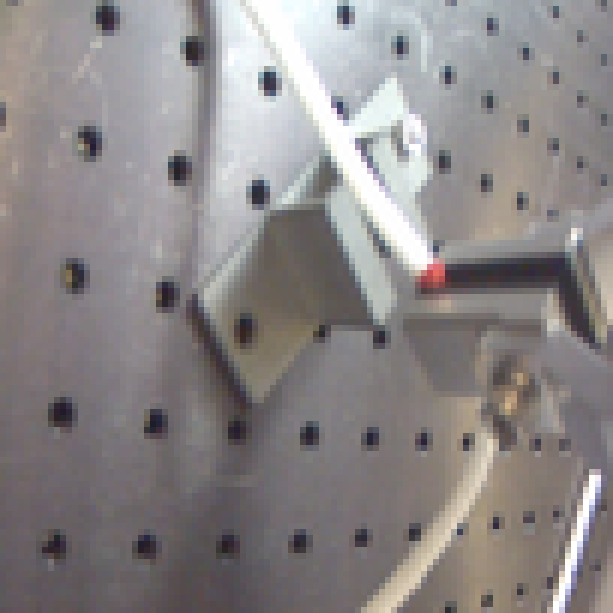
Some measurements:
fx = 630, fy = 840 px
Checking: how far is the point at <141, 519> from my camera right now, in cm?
15.3

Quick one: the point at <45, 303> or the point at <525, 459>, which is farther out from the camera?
point at <525, 459>

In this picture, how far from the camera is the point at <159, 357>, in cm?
15.6

